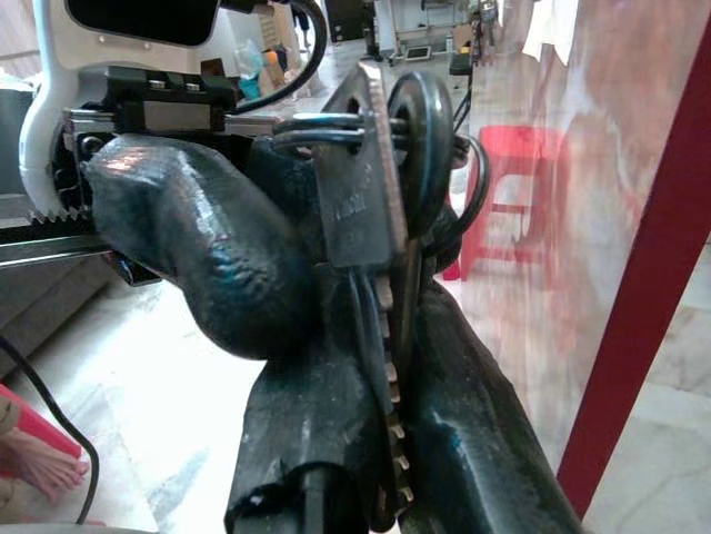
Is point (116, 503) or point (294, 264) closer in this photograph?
point (294, 264)

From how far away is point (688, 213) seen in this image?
12.2cm

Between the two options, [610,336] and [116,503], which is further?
[116,503]

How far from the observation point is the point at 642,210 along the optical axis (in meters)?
0.126

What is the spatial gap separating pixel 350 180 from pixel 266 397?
1.27 inches

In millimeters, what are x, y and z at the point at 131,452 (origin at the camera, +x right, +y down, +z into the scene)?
(-514, 440, 1026)

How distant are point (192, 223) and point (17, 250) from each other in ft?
0.256

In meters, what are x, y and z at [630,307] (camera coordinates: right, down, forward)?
(0.089, 0.015, 0.143)

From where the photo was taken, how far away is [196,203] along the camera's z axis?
0.226ft

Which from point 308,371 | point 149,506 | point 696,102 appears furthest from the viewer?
point 149,506

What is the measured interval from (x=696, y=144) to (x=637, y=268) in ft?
0.129

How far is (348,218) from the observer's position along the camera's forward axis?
64 mm

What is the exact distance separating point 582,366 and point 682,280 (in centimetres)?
5.3

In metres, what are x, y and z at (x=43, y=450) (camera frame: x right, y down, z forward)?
(-0.644, 0.391, 0.924)

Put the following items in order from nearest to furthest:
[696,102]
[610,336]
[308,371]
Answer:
1. [308,371]
2. [696,102]
3. [610,336]

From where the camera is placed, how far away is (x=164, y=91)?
0.123m

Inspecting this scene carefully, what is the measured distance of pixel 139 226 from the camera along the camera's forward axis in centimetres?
7.7

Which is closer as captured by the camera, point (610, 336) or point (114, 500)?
point (610, 336)

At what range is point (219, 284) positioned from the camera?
0.063 metres

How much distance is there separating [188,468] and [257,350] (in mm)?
1065

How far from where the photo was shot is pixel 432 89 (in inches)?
2.49

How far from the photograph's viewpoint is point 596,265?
0.160 meters

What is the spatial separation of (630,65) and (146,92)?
141 mm
